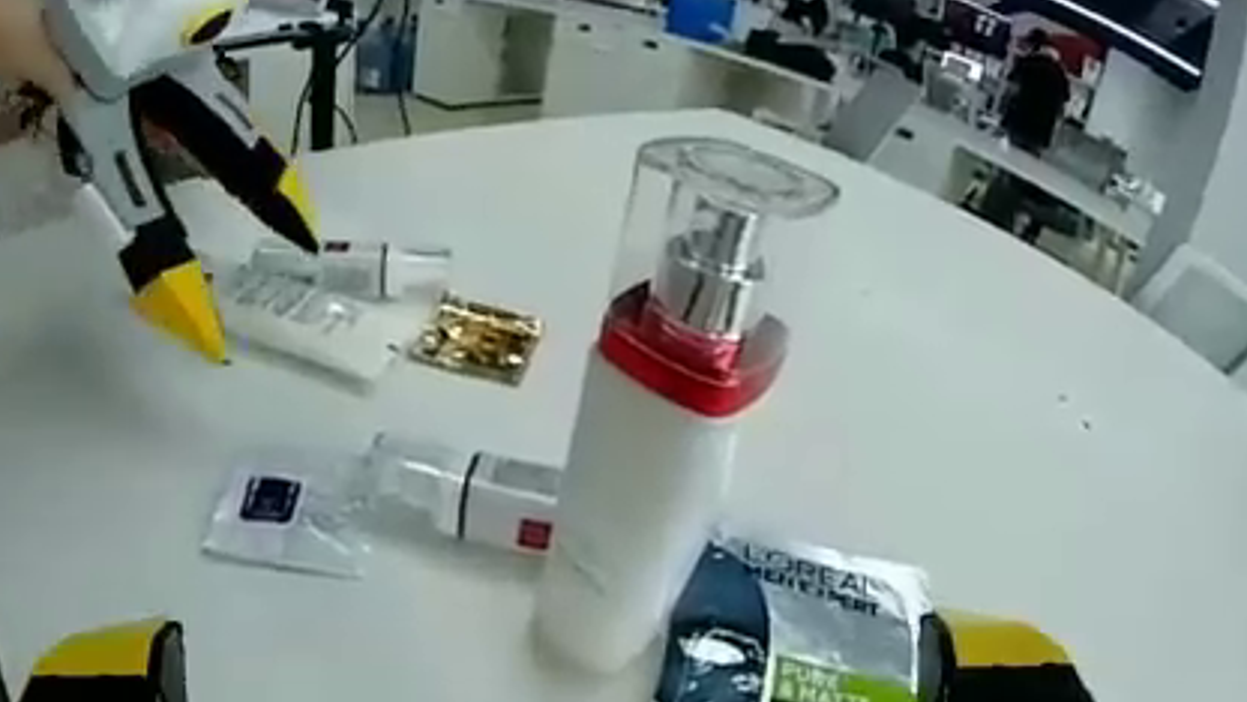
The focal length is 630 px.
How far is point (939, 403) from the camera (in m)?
0.363
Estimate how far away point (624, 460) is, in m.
0.144
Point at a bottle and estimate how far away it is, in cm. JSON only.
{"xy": [690, 346], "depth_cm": 12.9}
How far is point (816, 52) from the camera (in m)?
2.198
